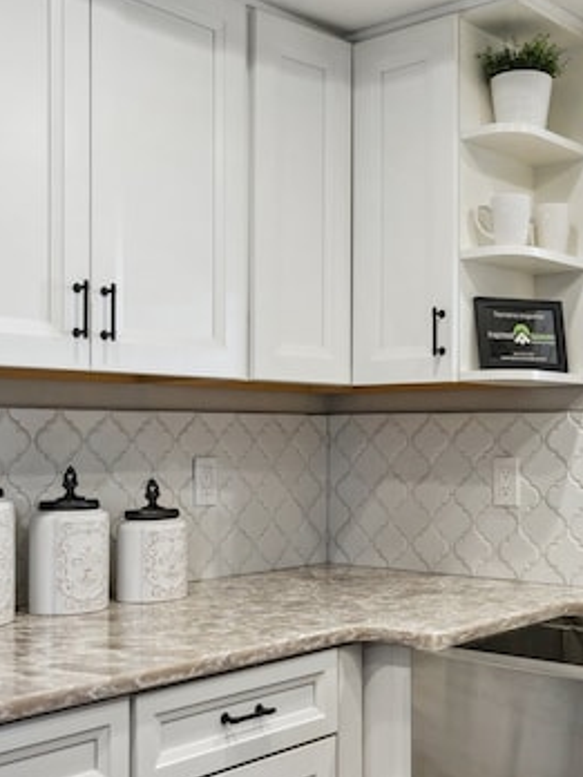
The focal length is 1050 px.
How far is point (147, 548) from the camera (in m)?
2.266
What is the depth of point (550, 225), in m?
2.484
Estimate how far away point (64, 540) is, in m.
2.115
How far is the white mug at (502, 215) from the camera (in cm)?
235.4
